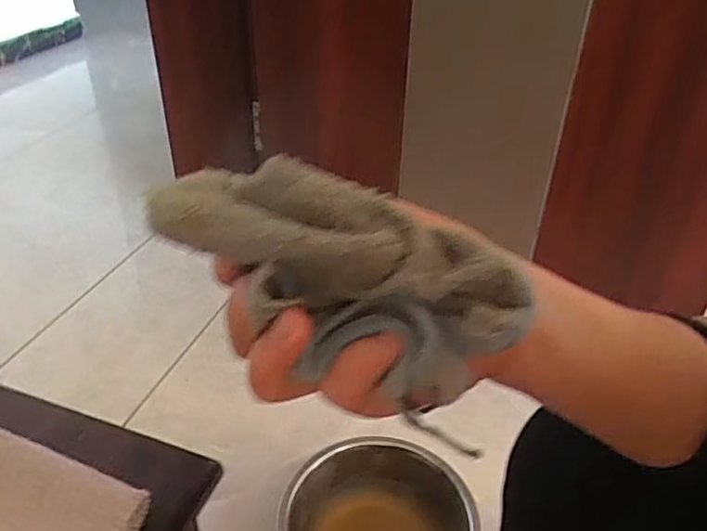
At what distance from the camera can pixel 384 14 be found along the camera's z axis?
1.880 feet

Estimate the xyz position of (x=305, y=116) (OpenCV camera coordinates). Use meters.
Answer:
(-0.075, -0.234, 0.946)

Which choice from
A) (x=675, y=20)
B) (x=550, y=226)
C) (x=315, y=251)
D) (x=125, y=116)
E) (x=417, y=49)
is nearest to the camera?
(x=315, y=251)

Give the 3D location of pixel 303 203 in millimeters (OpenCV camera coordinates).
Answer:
(-17, -21, 203)

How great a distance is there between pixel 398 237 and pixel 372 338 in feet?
0.123

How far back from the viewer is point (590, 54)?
842mm

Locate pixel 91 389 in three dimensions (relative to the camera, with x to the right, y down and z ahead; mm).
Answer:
(-370, 175, 849)

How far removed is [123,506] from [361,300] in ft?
0.524

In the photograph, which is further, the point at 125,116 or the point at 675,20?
the point at 125,116

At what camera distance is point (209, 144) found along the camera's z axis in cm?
113.6

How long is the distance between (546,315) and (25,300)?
99.6 centimetres

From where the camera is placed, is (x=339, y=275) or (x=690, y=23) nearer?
(x=339, y=275)

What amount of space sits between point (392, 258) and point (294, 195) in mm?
40

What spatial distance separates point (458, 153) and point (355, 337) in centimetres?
78.5

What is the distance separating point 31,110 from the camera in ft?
4.533

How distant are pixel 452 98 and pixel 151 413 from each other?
1.961ft

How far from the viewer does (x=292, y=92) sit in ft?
2.873

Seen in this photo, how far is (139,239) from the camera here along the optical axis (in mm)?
987

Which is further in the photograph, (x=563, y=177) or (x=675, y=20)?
(x=563, y=177)

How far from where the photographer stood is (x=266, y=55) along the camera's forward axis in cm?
81.2

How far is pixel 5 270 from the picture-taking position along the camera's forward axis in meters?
1.058

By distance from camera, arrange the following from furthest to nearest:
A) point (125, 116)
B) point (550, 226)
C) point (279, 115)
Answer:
1. point (125, 116)
2. point (550, 226)
3. point (279, 115)

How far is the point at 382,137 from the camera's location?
0.945 m
